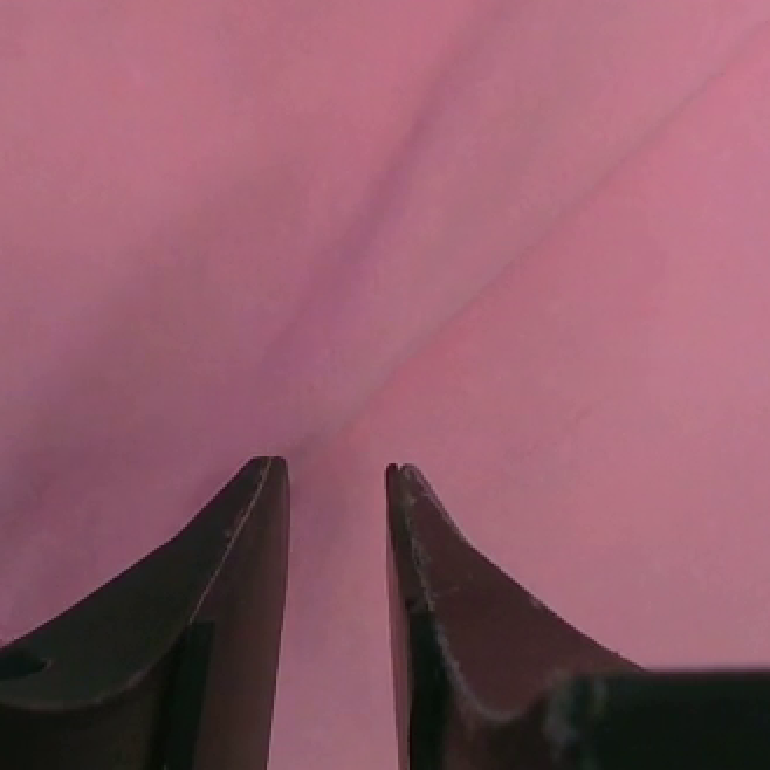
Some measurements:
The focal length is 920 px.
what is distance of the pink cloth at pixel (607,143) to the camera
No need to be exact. The distance between the camera and the pink cloth comes out to 0.18m.
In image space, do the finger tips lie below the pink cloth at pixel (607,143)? Yes.
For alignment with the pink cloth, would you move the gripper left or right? Horizontally, the pink cloth is offset from the gripper to the right.
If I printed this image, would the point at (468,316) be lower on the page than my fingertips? No.
